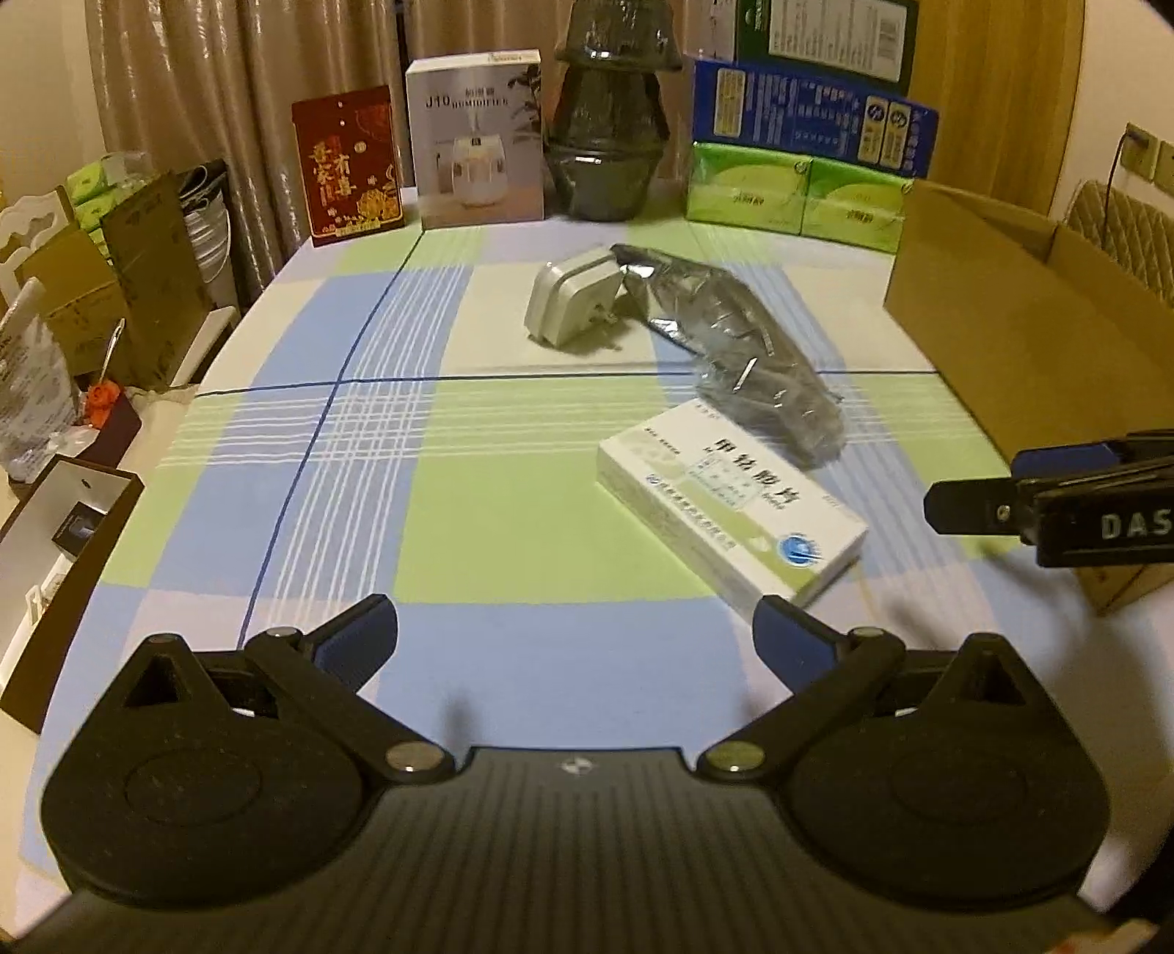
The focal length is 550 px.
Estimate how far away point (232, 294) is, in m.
1.234
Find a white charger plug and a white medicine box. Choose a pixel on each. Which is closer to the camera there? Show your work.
White charger plug: at (577, 305), depth: about 33.4 cm
White medicine box: at (731, 507), depth: about 23.1 cm
Comparison: 23.1 < 33.4
Closer: white medicine box
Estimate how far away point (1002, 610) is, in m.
0.209
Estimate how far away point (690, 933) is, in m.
0.035
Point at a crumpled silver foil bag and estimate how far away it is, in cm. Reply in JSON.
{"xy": [742, 353], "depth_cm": 28.6}
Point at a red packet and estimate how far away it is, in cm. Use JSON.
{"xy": [349, 166], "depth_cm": 45.2}
